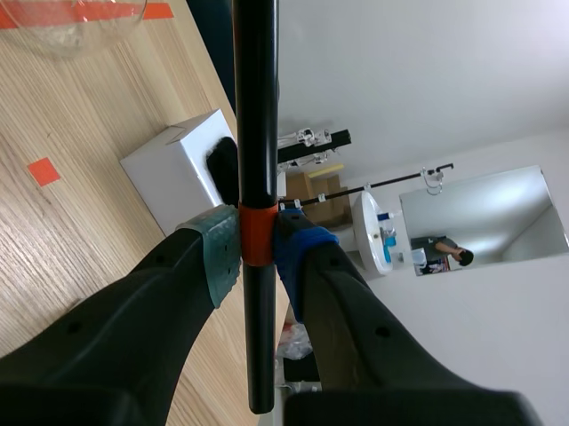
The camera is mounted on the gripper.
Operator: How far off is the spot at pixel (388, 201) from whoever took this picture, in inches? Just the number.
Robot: 107.0
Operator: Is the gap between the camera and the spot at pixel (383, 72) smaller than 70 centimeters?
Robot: No
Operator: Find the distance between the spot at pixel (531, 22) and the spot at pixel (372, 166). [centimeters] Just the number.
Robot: 134.2
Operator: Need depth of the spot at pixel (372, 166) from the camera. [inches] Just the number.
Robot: 104.8
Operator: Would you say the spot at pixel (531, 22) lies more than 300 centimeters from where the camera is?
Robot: No
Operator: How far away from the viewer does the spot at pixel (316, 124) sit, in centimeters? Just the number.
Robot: 206.1
